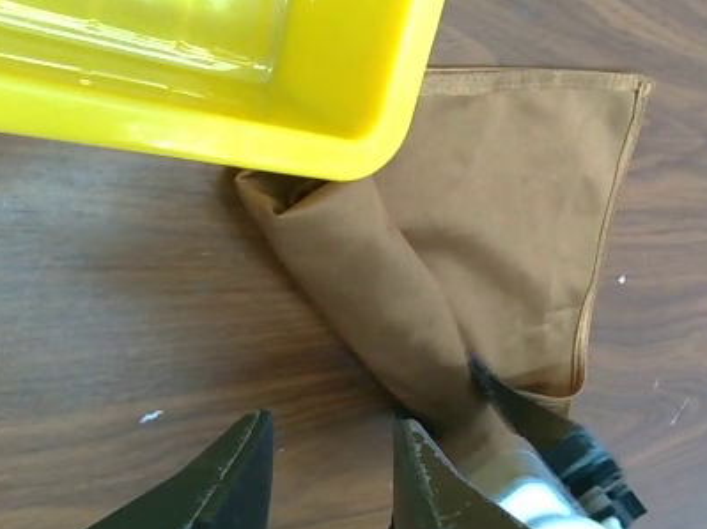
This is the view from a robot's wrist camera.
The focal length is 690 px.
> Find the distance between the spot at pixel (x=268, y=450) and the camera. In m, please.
about 0.132 m
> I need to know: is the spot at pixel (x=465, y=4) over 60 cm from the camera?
no
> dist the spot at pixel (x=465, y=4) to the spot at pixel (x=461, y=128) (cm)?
about 4.8 cm
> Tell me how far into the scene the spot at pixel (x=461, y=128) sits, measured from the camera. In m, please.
about 0.291 m
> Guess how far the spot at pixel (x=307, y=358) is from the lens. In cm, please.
about 29.3 cm
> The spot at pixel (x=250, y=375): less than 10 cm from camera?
no
